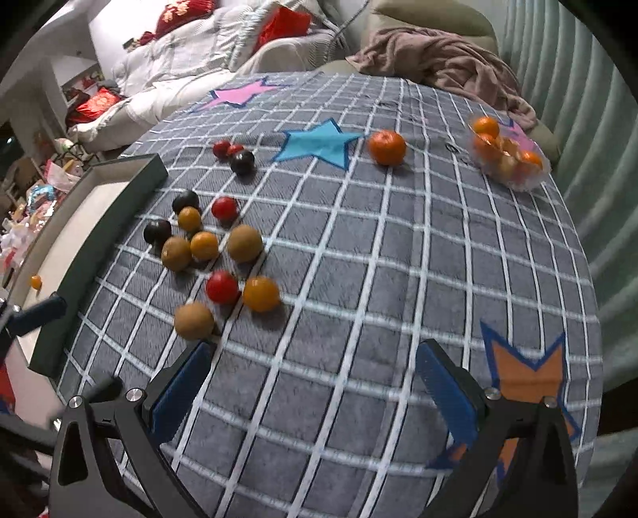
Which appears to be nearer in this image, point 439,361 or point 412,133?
point 439,361

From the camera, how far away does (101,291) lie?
0.165 meters

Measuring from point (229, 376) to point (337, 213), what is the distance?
0.146 m

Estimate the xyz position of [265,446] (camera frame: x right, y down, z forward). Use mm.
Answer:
(-30, 104, 105)

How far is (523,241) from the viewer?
17.8 cm

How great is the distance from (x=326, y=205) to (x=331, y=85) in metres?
0.376

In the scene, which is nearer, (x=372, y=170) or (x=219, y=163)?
(x=372, y=170)

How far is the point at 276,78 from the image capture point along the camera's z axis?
18.84 inches

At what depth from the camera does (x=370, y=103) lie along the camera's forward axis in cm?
34.4

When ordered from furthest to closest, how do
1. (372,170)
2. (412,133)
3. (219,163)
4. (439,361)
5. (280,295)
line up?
(412,133) → (219,163) → (372,170) → (280,295) → (439,361)

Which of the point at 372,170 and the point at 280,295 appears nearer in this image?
the point at 280,295

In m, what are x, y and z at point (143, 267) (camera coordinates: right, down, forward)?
(-0.156, 0.006, 0.178)

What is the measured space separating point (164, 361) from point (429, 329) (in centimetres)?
17.9

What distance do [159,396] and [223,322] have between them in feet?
0.293

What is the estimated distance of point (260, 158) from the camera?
25.4cm

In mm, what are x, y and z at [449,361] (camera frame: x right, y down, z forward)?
(53, 40, 83)

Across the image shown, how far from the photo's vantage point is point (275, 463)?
99mm

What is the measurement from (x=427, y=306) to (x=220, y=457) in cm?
16.1

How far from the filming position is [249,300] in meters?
0.144

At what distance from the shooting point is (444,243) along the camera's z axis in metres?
0.177

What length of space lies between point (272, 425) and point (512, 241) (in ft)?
0.802

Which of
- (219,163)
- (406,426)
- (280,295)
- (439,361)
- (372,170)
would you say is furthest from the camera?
(219,163)

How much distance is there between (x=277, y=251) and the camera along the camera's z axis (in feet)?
0.587
